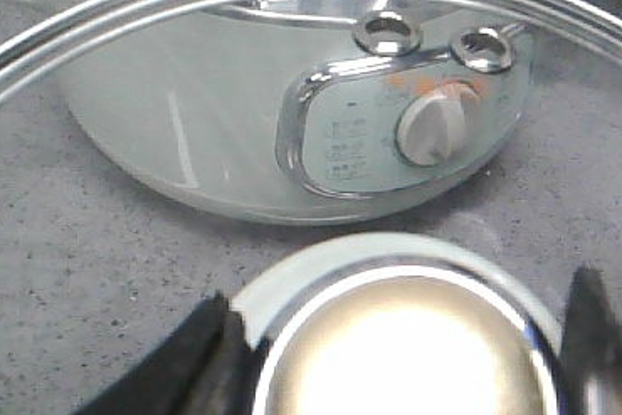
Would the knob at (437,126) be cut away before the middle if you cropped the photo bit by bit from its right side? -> yes
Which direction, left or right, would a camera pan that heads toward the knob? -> right
